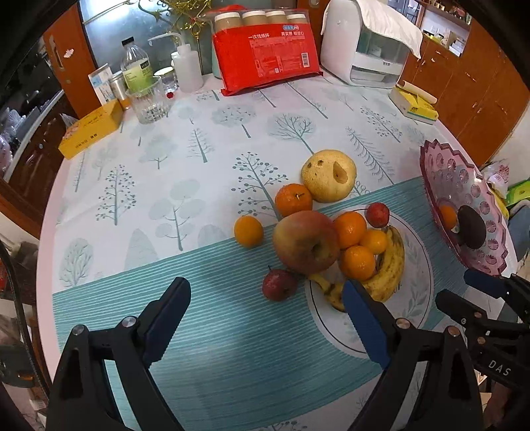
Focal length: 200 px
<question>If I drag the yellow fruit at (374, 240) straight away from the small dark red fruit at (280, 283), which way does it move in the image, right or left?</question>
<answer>right</answer>
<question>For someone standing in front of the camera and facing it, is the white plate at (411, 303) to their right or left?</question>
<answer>left</answer>
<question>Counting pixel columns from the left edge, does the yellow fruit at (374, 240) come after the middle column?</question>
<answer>yes</answer>
